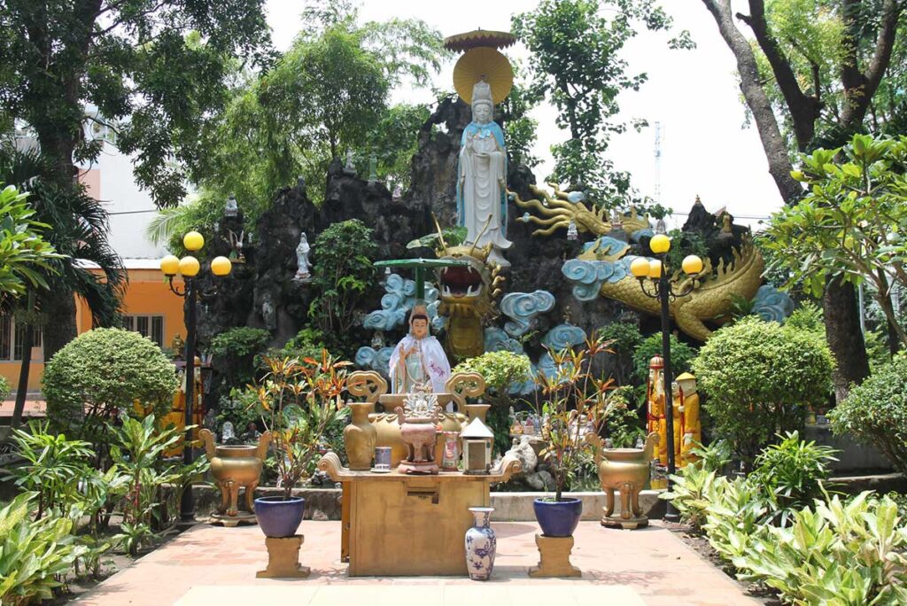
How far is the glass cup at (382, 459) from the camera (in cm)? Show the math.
Opposite edges: (382, 446), (382, 472)
Physical size ≈ 21.5 cm
Apparent size = 472 - 446 = 26 px
Focal length ≈ 950 px
Depth = focal length · physical size / apparent size = 950 · 21.5 / 26 = 785.6 cm
